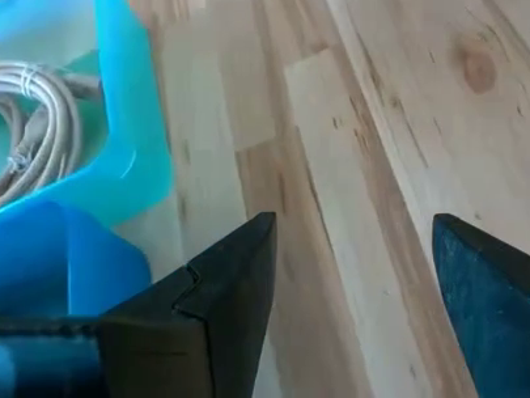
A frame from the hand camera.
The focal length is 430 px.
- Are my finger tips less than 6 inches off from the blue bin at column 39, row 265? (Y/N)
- N
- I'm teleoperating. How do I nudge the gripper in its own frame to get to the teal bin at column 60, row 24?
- left 8.5 inches, up 1.9 inches, forward 9.9 inches
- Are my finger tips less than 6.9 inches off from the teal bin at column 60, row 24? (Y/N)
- N
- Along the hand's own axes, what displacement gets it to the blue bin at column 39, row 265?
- left 7.0 inches, down 3.3 inches, forward 4.6 inches
